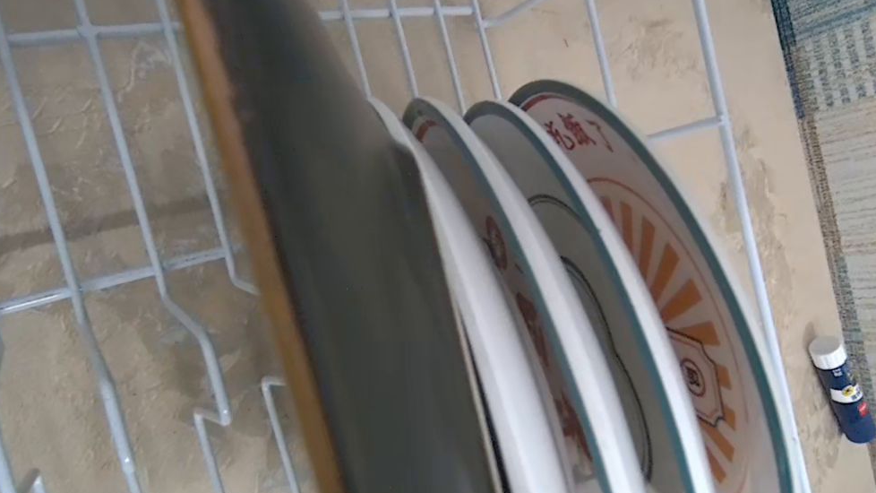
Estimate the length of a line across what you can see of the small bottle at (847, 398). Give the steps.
Actual span: about 10.2 cm
Endpoints: (821, 336), (865, 442)
Span in pixels = sqrt((865 - 821)^2 + (442 - 336)^2) = 115 px
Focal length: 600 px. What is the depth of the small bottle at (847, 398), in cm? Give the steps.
Depth = focal length * actual span / span in pixels = 600 * 10.2 / 115 = 53.2 cm
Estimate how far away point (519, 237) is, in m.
0.126
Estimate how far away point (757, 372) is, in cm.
14.1
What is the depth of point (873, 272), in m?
0.583
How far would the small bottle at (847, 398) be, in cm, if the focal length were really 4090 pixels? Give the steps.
Depth = focal length * actual span / span in pixels = 4090 * 10.2 / 115 = 362.8 cm
